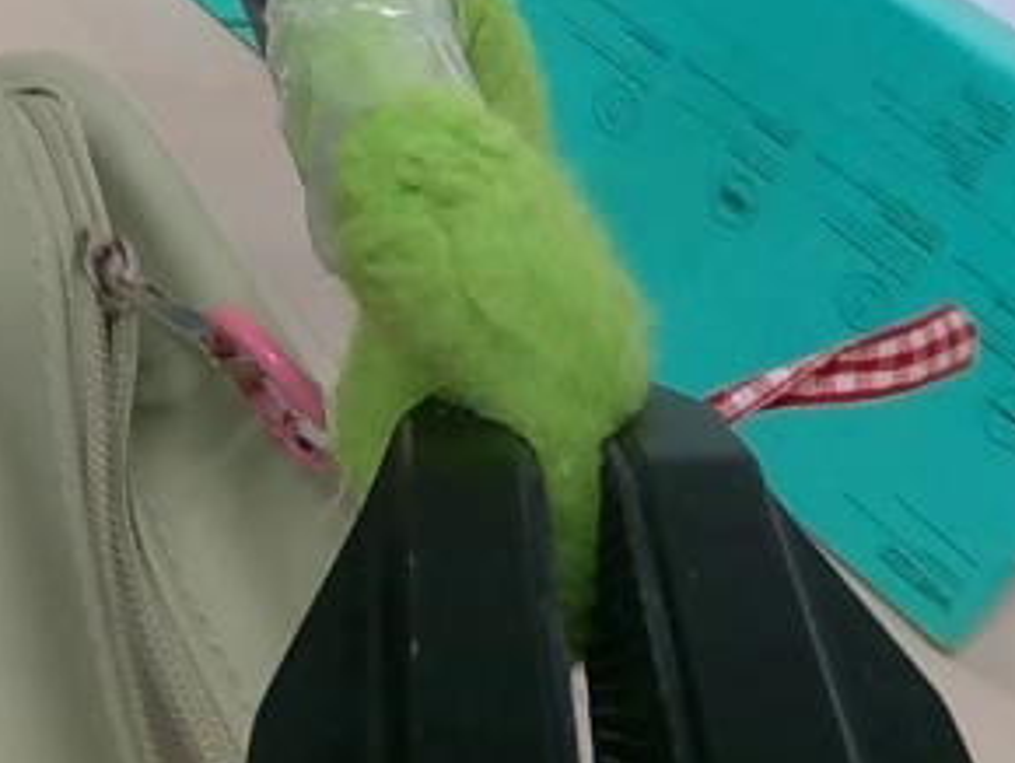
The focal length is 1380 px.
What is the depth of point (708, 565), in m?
0.07
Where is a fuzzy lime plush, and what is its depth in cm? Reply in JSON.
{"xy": [498, 295], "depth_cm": 8.0}
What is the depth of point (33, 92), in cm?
17.4
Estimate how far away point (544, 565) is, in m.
0.07
